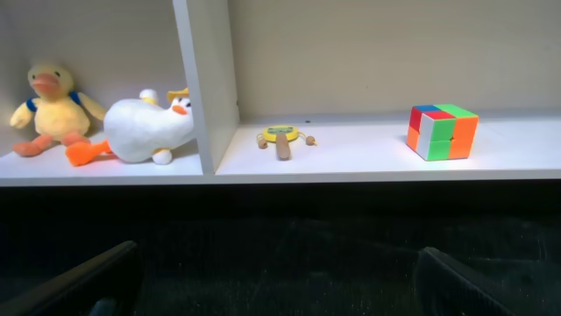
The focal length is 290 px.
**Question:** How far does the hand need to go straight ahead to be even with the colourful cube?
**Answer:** ~0.21 m.

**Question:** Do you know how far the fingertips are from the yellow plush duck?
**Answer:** ~0.44 m.

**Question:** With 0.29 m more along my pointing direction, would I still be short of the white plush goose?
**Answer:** No.

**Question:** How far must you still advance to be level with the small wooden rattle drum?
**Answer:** ~0.28 m.

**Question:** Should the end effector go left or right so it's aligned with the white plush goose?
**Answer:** Left.

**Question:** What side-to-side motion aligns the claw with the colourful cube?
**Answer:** Right by 0.17 m.

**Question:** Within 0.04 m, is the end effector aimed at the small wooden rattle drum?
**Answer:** No.

